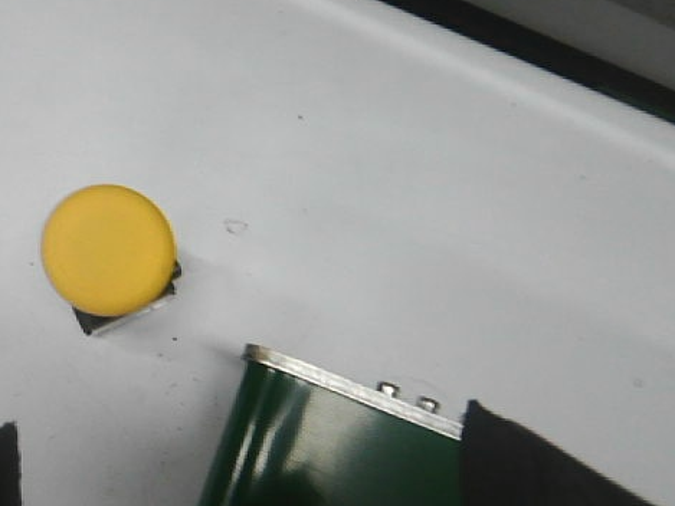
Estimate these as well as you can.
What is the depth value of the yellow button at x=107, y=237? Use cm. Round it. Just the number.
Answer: 20
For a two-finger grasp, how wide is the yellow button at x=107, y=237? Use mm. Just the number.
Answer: 38
